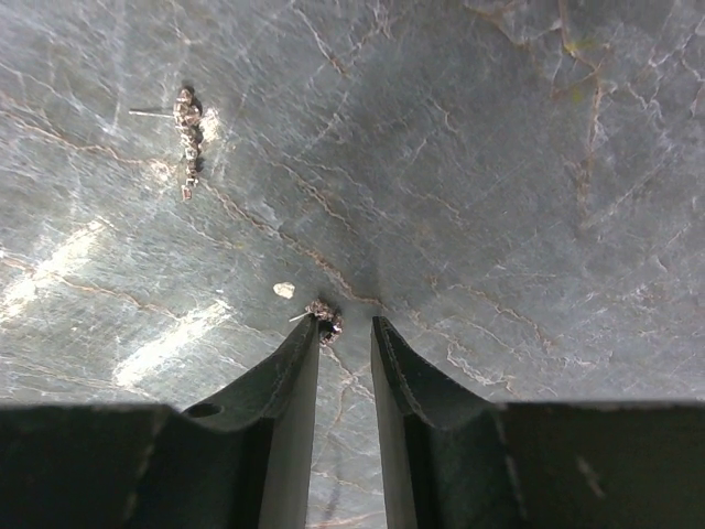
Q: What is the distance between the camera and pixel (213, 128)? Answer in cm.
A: About 10.3 centimeters
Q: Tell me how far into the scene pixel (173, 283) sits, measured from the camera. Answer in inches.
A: About 5.2 inches
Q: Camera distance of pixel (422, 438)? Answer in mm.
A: About 56 millimeters
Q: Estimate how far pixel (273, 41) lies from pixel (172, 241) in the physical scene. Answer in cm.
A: About 6.2 centimeters
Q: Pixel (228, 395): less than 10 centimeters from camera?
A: Yes
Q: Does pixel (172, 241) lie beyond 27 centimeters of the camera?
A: No
